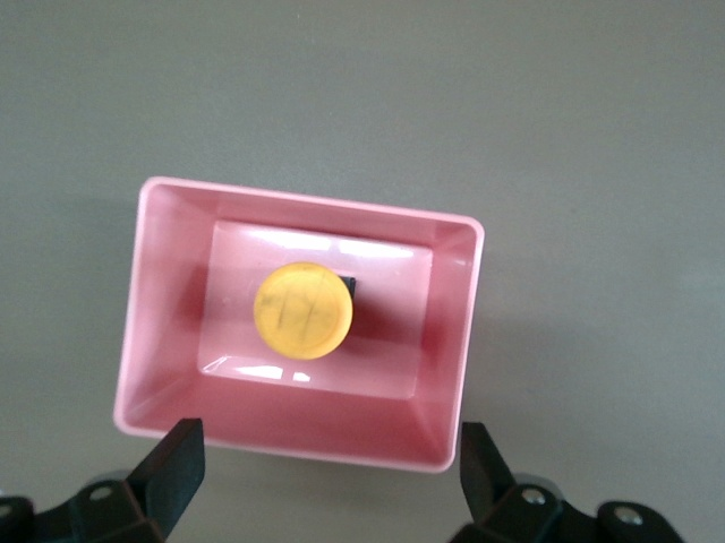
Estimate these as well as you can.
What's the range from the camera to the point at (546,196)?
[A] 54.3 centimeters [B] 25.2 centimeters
[B] 25.2 centimeters
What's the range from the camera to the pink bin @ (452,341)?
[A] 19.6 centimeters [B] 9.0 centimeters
[A] 19.6 centimeters
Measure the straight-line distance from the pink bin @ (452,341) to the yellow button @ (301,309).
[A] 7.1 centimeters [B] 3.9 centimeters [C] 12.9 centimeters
[A] 7.1 centimeters
